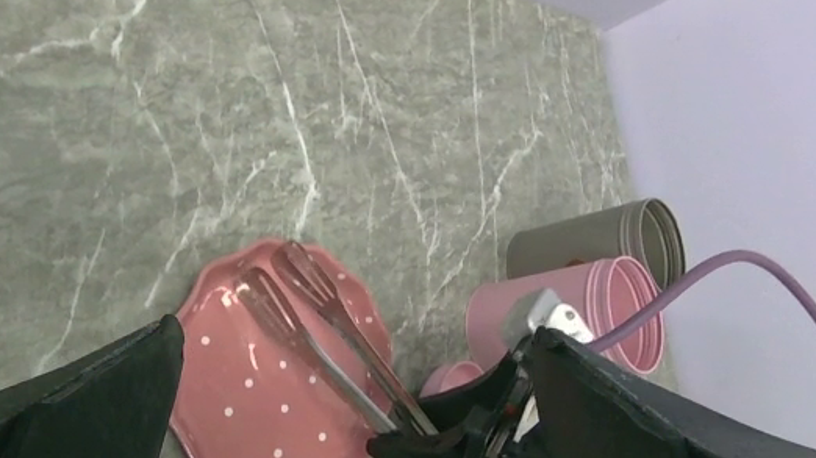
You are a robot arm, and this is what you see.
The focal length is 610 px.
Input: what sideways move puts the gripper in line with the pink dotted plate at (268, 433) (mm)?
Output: left 75 mm
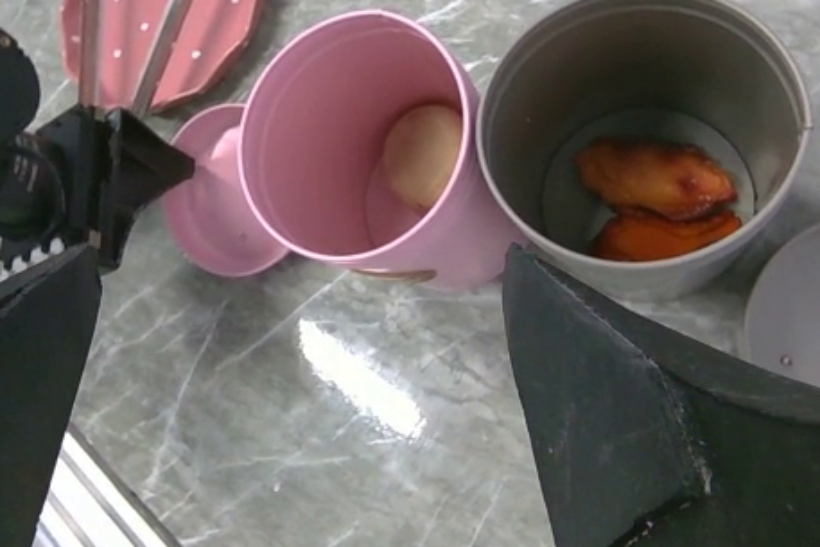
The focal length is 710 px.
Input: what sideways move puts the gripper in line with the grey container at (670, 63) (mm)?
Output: right 155 mm
